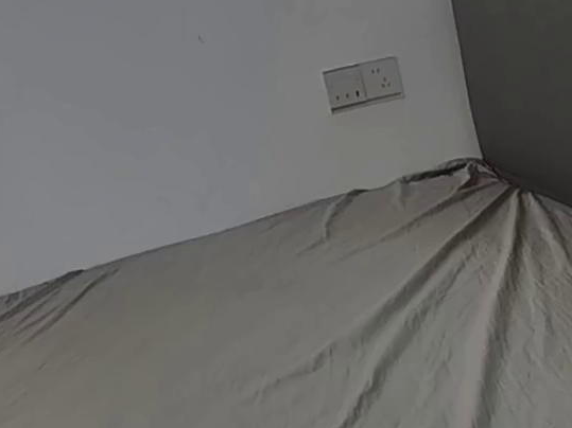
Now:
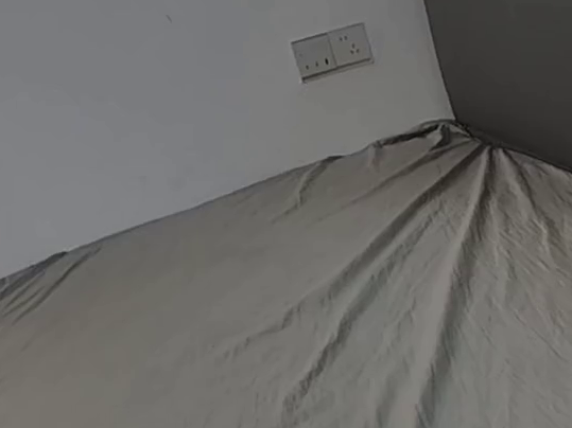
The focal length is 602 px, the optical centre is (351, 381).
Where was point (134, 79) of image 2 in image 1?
[162, 100]
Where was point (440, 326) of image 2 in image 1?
[479, 381]
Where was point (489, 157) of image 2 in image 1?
[519, 201]
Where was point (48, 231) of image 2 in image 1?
[66, 247]
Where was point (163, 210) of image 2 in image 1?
[184, 234]
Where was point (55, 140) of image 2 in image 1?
[79, 156]
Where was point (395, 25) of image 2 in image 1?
[428, 61]
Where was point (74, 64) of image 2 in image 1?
[103, 79]
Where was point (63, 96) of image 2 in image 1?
[89, 112]
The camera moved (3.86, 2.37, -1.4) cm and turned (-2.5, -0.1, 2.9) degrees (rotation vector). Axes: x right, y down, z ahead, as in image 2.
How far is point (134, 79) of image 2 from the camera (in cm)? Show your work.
In image 1: (162, 100)
Lens distortion: too large to triangulate
Depth by eye ≈ 121.3 cm
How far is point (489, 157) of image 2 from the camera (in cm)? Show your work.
In image 1: (519, 201)
Lens distortion: too large to triangulate
Depth by eye ≈ 110.0 cm
